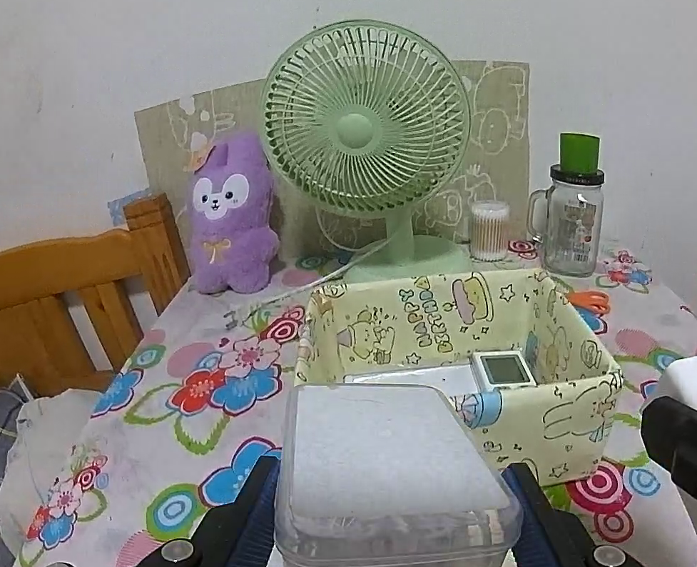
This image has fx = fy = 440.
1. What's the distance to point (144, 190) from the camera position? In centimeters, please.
approx. 66.6 cm
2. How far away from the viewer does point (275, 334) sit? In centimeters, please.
approx. 49.9 cm
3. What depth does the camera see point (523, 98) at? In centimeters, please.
approx. 57.5 cm
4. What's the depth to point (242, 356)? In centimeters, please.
approx. 46.7 cm
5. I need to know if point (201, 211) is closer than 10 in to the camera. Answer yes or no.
no
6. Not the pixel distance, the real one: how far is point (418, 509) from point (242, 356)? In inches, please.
approx. 15.9 in
